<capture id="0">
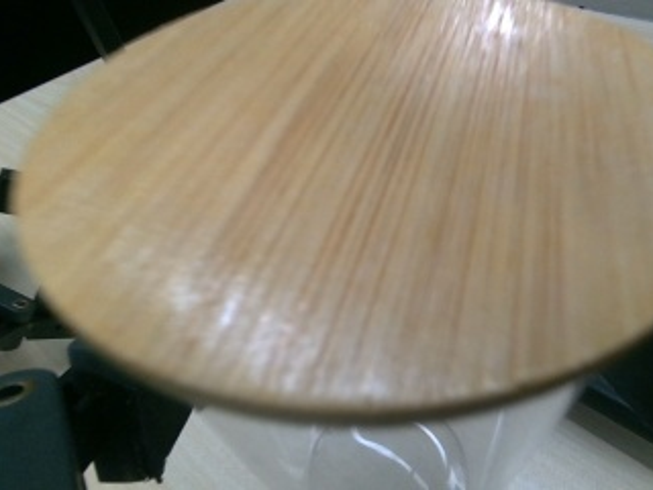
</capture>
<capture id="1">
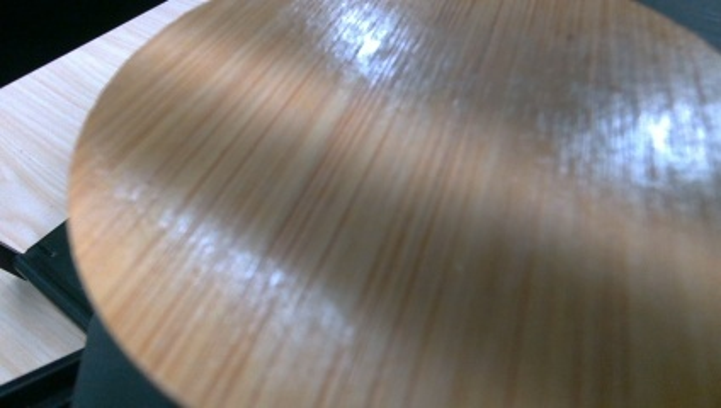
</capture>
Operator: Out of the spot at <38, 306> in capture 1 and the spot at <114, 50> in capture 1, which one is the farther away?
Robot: spot at <114, 50> in capture 1
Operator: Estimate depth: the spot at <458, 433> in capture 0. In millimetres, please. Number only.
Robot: 168
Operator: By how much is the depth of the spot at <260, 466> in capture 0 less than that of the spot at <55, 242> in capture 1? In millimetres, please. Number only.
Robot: 38
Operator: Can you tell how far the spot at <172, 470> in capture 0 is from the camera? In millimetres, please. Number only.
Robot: 174
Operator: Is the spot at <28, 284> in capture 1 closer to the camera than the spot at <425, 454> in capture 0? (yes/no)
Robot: no
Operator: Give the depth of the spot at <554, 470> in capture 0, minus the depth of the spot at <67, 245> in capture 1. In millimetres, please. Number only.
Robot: -54
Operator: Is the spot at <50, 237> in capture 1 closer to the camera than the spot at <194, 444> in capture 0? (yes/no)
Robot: no
